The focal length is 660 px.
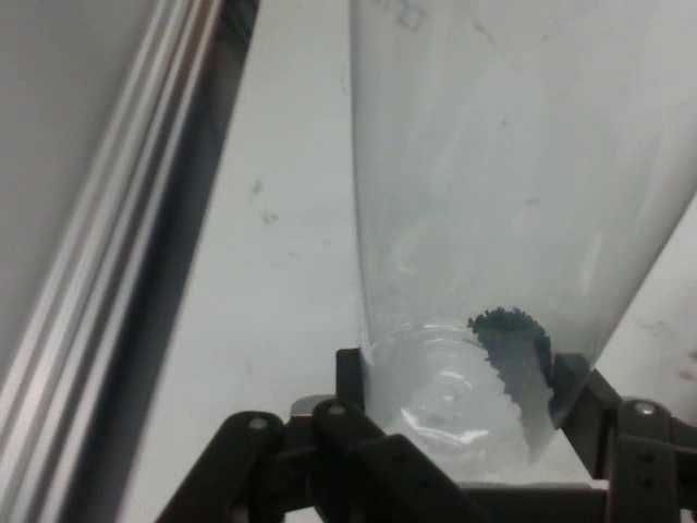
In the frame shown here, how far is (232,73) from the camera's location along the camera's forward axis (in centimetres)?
92.5

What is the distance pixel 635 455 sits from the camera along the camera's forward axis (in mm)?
112

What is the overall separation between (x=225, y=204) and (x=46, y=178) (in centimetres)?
21.6

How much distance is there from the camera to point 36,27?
0.645 meters

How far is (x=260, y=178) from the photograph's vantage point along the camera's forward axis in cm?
52.7

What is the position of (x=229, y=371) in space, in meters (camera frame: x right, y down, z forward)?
(-0.077, 0.071, 0.426)

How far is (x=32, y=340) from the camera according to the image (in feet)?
1.803

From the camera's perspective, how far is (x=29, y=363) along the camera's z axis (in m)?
0.533

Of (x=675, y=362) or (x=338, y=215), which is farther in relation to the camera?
(x=338, y=215)

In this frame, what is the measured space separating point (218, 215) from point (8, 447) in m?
0.229

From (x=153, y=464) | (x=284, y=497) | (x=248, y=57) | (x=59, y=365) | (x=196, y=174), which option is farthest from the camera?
(x=196, y=174)

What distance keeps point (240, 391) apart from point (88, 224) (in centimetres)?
30.4

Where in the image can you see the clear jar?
[511, 218]

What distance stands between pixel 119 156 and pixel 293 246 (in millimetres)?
311

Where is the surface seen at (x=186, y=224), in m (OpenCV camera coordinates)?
(-0.177, -0.039, 0.718)

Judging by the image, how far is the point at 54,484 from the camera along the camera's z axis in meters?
0.470

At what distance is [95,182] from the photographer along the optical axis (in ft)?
2.178

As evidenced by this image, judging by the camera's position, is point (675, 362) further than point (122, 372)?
No
